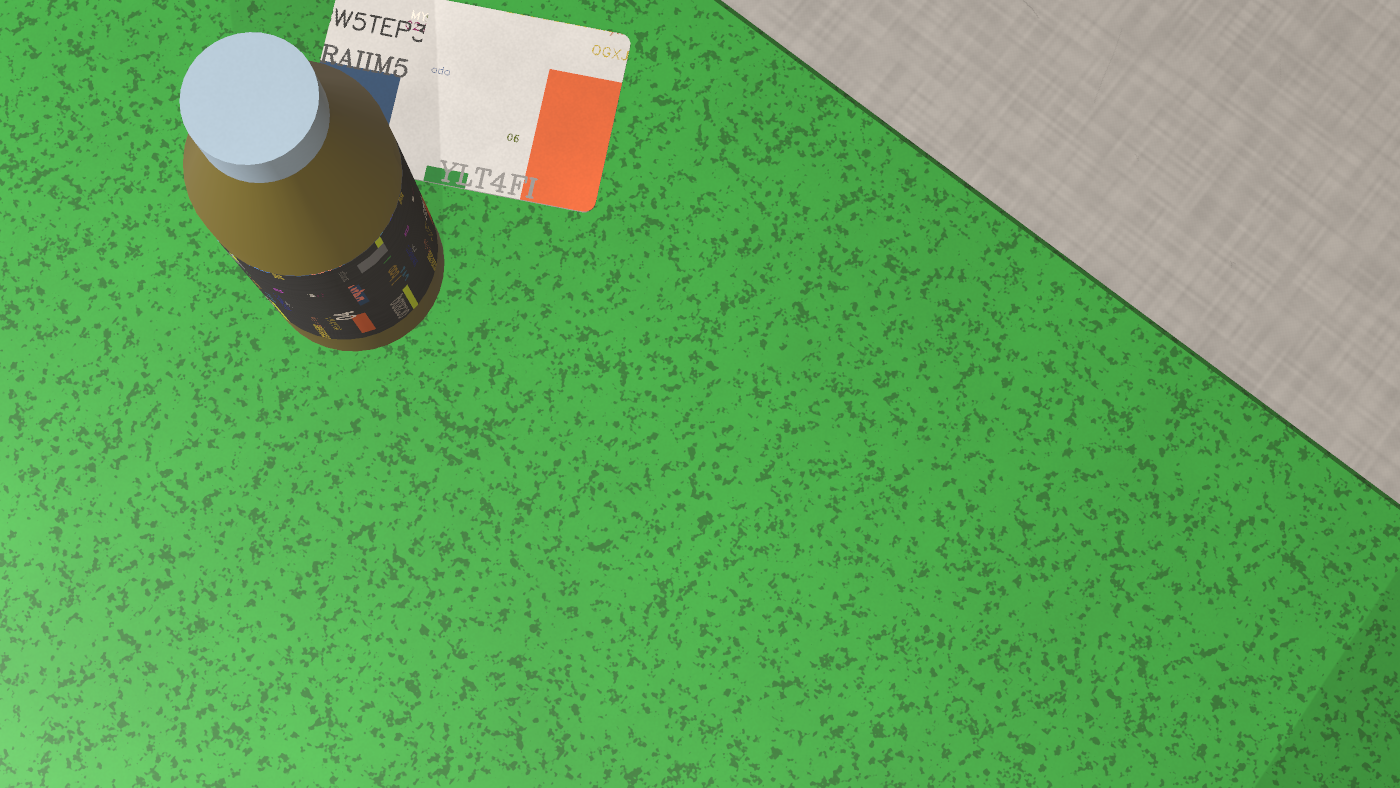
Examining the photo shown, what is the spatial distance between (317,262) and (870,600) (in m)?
0.18

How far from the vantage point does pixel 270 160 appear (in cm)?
44.3

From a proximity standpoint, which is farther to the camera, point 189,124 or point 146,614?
point 146,614

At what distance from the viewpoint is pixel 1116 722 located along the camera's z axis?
55.6 cm

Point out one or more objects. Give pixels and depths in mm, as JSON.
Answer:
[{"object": "card", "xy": [487, 94], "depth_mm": 591}]

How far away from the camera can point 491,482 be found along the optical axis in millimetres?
569

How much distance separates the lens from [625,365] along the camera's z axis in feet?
1.89

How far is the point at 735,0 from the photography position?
130.1cm

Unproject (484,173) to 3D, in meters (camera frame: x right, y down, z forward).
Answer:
(-0.061, -0.062, 0.586)

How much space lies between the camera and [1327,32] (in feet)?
4.25

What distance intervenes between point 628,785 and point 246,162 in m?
0.20

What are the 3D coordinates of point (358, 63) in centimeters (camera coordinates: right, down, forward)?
(-9.8, -9.4, 59.3)

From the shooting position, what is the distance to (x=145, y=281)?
58.1 centimetres

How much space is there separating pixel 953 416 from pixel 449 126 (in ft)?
0.54

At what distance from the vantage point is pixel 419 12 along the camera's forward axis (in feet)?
1.95

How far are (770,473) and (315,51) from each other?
17.8 cm

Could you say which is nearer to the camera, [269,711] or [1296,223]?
[269,711]

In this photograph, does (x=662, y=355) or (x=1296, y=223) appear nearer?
(x=662, y=355)
